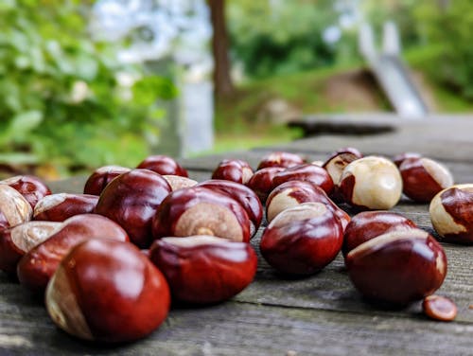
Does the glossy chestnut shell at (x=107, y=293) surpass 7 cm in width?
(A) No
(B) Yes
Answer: (A)
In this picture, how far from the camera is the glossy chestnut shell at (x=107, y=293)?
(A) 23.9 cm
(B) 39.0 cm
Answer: (A)
